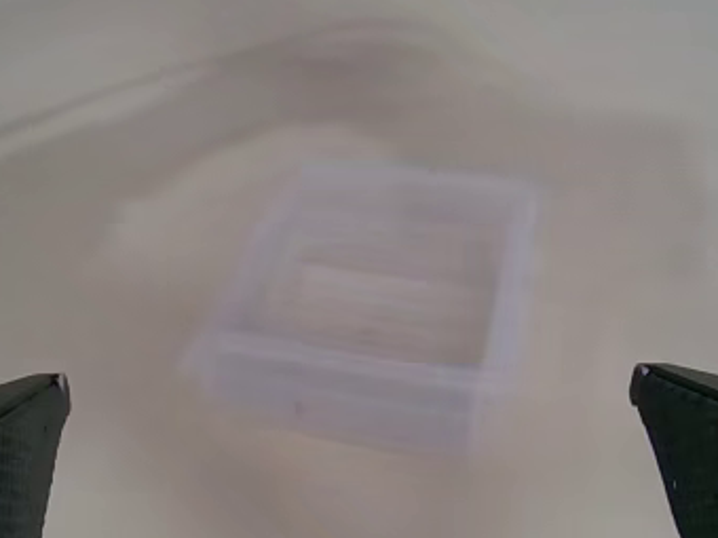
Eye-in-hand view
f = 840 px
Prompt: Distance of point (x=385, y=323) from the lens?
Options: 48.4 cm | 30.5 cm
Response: 30.5 cm

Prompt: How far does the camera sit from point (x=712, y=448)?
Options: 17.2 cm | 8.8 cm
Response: 8.8 cm

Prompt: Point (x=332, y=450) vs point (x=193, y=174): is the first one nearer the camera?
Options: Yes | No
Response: Yes

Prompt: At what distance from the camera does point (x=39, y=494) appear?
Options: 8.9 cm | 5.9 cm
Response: 8.9 cm

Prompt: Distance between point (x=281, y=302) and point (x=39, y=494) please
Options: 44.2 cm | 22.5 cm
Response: 22.5 cm

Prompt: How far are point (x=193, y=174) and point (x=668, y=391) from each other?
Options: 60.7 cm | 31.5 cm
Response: 31.5 cm

